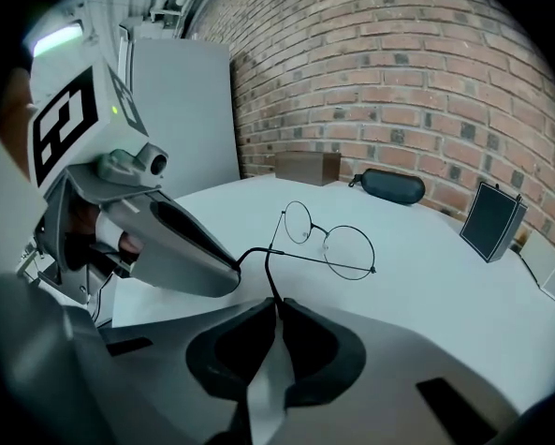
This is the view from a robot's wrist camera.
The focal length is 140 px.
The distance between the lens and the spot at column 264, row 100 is 56 cm.
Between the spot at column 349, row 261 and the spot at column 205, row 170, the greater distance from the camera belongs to the spot at column 205, row 170.
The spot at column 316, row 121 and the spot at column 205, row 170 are 57 cm apart.
